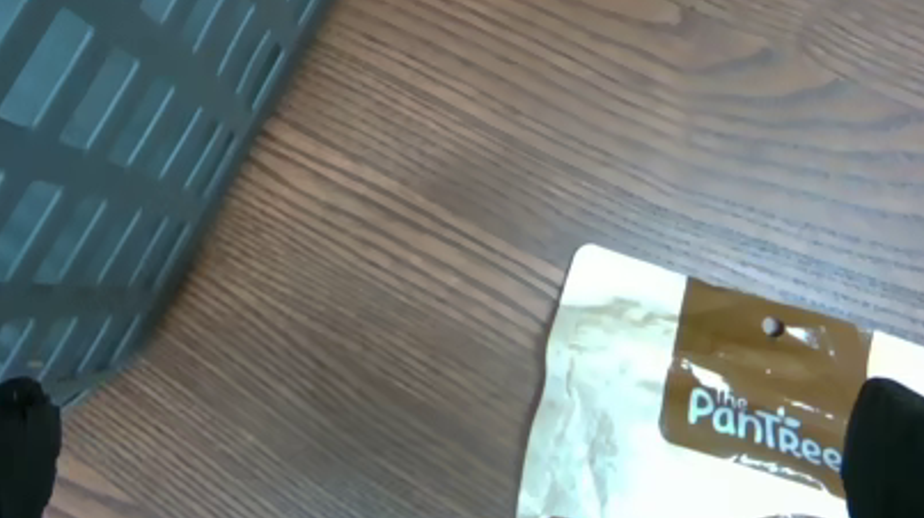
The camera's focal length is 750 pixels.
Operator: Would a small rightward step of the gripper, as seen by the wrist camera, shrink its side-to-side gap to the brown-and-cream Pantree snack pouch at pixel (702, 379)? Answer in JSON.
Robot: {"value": "yes"}
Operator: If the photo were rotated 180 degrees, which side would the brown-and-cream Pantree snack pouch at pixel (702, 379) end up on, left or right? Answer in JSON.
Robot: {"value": "left"}
